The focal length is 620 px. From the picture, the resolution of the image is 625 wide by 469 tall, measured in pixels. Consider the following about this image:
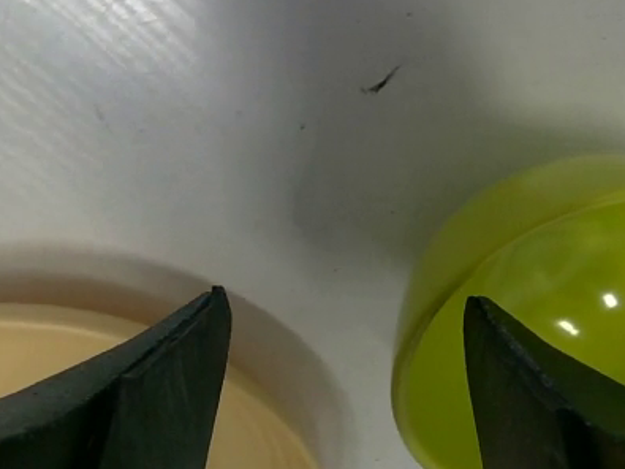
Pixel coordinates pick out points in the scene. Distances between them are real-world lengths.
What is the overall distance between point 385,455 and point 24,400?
19.3 centimetres

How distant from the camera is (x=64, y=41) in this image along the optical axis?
0.16 metres

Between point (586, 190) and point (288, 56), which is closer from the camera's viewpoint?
point (586, 190)

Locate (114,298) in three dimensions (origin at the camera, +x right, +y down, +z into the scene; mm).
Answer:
(-64, 21, 208)

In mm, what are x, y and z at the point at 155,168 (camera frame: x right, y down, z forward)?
(-45, -19, 183)

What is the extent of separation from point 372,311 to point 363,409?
0.161 feet

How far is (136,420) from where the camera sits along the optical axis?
94mm

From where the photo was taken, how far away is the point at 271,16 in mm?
160

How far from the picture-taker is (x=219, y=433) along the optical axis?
23.7cm

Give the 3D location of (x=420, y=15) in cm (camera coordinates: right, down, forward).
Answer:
(2.8, -5.7, 15.9)

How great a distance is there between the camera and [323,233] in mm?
195

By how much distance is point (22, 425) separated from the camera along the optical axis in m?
0.07

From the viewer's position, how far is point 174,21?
6.31 inches

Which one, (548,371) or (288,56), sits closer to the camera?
(548,371)

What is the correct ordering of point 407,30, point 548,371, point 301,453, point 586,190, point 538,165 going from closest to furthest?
point 548,371 < point 586,190 < point 407,30 < point 538,165 < point 301,453

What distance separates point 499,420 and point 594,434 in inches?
1.59

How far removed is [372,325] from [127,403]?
0.441 ft

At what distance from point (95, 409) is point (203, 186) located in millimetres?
109

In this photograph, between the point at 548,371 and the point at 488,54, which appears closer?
the point at 548,371

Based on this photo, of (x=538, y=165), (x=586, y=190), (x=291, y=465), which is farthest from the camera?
(x=291, y=465)

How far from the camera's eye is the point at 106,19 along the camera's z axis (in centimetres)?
16.0

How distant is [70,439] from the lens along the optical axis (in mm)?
75

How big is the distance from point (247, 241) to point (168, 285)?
0.03 m
